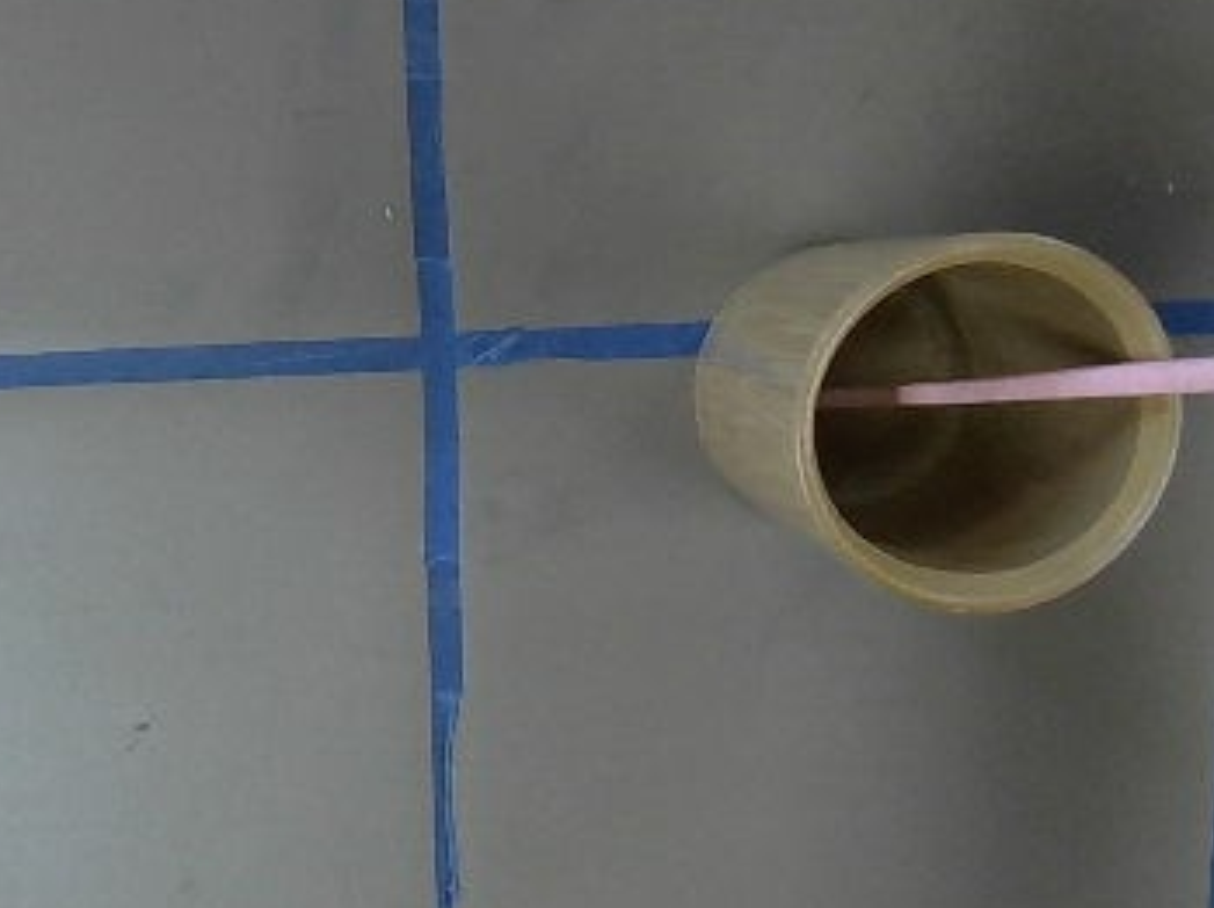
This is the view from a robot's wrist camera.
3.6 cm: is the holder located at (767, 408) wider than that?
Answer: Yes
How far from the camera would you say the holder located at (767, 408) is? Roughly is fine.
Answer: 15 in
